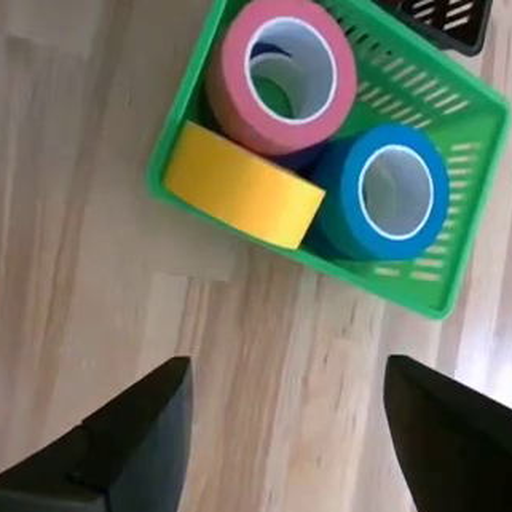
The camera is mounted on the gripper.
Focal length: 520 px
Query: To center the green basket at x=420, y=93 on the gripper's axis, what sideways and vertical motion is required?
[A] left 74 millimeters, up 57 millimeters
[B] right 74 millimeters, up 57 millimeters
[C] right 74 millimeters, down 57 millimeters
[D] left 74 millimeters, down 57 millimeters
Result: [B] right 74 millimeters, up 57 millimeters
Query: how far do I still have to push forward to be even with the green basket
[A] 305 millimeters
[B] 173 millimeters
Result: [B] 173 millimeters
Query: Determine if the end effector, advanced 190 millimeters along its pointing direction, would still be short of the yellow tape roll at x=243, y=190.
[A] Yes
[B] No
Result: [B] No
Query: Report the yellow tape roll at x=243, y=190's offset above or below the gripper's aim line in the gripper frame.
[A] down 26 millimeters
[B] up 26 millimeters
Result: [B] up 26 millimeters
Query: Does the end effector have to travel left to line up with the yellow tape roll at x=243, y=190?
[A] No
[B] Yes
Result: [B] Yes
